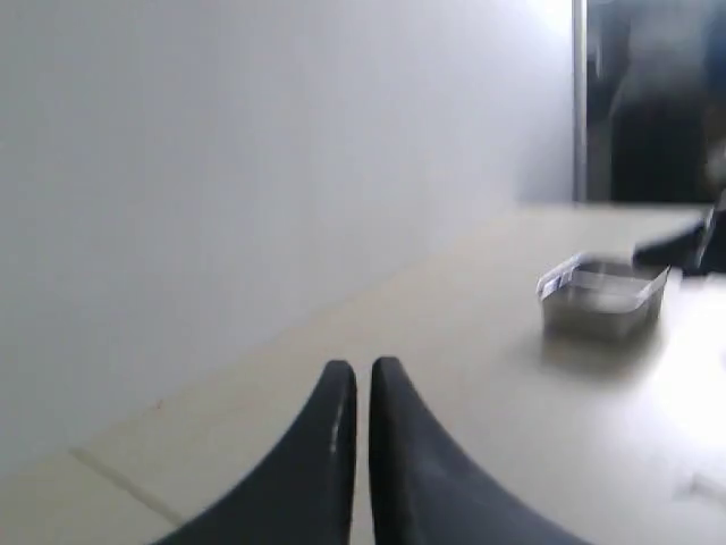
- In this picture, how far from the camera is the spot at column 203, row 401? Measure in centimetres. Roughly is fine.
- 79 centimetres
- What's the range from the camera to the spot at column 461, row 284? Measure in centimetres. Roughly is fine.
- 112 centimetres
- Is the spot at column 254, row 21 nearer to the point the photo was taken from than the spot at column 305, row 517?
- nope
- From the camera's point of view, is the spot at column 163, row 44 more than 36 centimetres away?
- yep
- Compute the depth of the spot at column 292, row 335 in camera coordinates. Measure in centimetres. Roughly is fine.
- 98 centimetres
